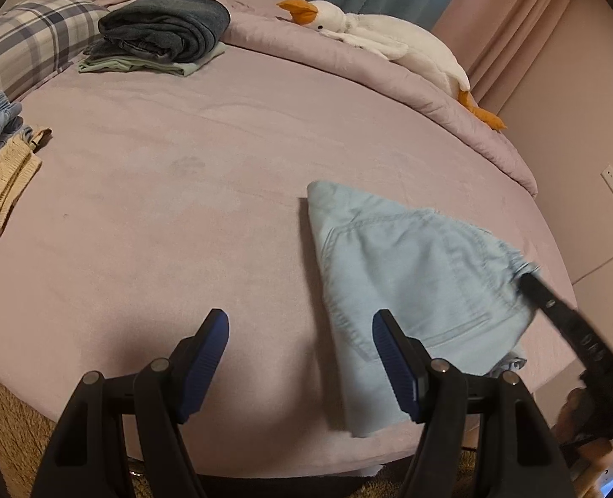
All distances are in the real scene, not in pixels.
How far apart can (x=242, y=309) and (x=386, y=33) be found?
0.878 meters

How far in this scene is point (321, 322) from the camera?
0.595 feet

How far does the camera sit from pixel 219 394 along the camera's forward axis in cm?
13.0

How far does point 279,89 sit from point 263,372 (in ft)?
1.326

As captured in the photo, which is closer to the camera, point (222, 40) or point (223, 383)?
point (223, 383)

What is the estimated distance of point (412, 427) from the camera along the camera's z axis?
0.156 m

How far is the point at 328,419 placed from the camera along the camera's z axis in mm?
144

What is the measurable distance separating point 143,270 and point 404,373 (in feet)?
0.546

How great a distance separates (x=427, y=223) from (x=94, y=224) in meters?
0.266

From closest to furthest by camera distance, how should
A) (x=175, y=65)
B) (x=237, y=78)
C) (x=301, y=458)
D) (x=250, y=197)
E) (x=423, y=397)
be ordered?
(x=423, y=397) < (x=301, y=458) < (x=250, y=197) < (x=175, y=65) < (x=237, y=78)

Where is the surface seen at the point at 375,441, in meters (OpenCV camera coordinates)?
(0.050, 0.137, 0.143)

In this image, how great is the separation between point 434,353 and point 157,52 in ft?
1.605

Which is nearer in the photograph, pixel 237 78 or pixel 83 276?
pixel 83 276

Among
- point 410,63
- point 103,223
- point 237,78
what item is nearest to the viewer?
point 103,223

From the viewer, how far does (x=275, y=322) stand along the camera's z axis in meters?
0.170

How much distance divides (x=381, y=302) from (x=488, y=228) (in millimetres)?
359

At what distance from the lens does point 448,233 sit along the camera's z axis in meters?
0.189

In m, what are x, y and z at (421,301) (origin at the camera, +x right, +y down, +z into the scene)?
(0.077, 0.035, 0.160)

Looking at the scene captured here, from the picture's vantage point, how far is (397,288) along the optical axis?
6.54 inches

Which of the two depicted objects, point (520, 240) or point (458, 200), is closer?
point (458, 200)

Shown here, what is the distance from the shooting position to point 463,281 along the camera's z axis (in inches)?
6.59

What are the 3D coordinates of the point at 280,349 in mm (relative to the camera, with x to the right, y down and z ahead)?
(-17, 66, 161)

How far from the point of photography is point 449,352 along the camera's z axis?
0.460 ft
